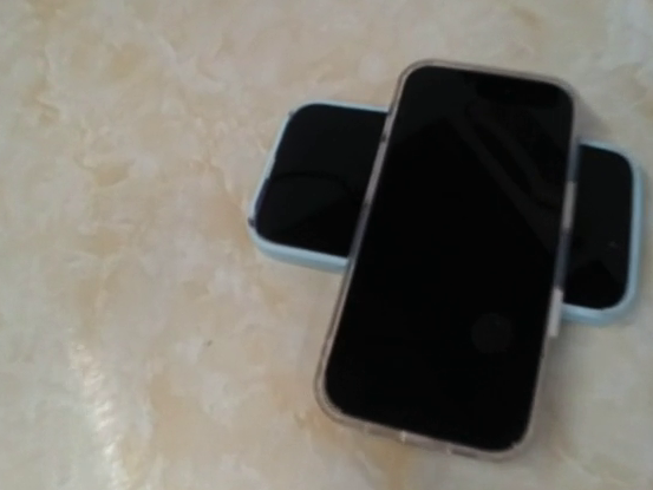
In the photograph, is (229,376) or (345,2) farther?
(345,2)

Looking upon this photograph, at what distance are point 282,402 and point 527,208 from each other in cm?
11.4

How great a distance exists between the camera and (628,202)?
0.221 m

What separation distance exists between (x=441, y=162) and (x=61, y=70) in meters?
0.220

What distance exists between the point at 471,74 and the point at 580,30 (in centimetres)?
8.4

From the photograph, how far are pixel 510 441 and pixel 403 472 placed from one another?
4.1 centimetres

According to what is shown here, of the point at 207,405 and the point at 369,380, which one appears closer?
the point at 369,380

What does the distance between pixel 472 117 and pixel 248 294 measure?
113 mm

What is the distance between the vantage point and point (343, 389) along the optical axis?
19.7cm

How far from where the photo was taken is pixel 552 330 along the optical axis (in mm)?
195

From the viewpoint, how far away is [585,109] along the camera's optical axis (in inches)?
10.11

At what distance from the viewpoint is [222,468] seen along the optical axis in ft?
0.688

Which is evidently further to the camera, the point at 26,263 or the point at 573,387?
the point at 26,263

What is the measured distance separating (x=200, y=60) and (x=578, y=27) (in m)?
0.192

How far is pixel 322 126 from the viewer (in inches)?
10.02

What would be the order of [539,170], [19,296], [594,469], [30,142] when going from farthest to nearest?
[30,142]
[19,296]
[539,170]
[594,469]

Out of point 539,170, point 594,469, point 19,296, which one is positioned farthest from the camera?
point 19,296

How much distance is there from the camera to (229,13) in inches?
12.27

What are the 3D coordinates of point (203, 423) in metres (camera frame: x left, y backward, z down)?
(0.046, -0.218, 0.067)

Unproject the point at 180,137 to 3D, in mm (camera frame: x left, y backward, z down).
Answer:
(69, -278, -51)

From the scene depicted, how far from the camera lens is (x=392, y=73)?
278 millimetres

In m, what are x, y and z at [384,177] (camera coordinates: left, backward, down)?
(-0.022, -0.227, -0.025)

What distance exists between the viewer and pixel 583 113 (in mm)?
256
